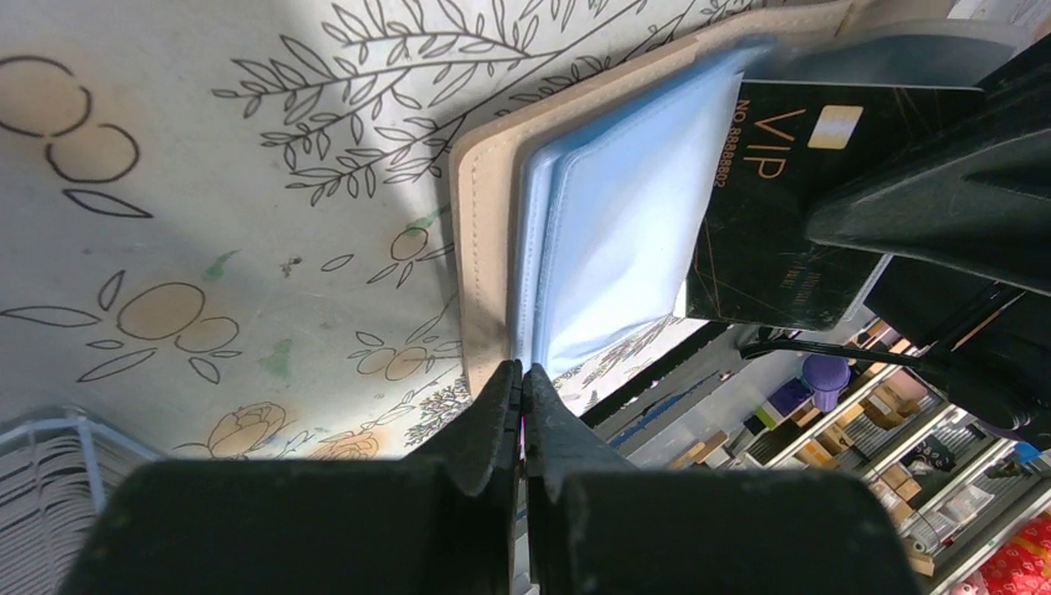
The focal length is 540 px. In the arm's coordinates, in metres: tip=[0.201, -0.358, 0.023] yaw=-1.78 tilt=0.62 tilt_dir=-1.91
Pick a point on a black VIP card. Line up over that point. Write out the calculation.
Black VIP card: pixel (812, 130)
Spot straight below the gripper: (495, 339)
Error right in the picture ≈ 0.077 m
Error up in the picture ≈ 0.054 m
Picture right, in the arm's axes = (cos(yaw), sin(yaw)) = (cos(-1.78), sin(-1.78)) = (-0.208, -0.978)
Picture up, in the arm's axes = (-sin(yaw), cos(yaw)) = (0.978, -0.208)
Move = error right × picture right + error up × picture up = 0.077 × (-0.208, -0.978) + 0.054 × (0.978, -0.208) = (0.037, -0.087) m
Target = tip + move = (0.201, -0.358) + (0.037, -0.087) = (0.238, -0.445) m
Distance to move = √(0.037² + (-0.087)²) = 0.095 m
Already lined up (within 0.02 m)? 0.095 ≥ 0.02, so no
